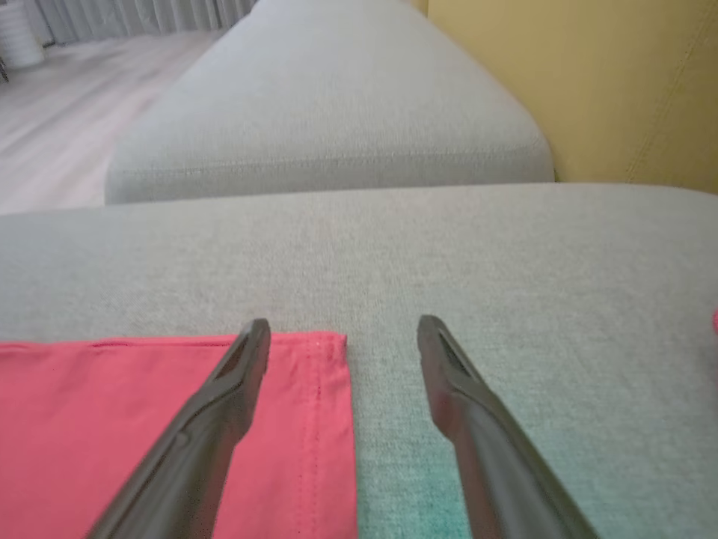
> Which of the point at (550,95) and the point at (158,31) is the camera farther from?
the point at (158,31)
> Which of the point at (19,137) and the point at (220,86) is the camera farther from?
the point at (19,137)
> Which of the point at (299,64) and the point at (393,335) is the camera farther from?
the point at (299,64)
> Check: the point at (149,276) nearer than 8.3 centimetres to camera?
no
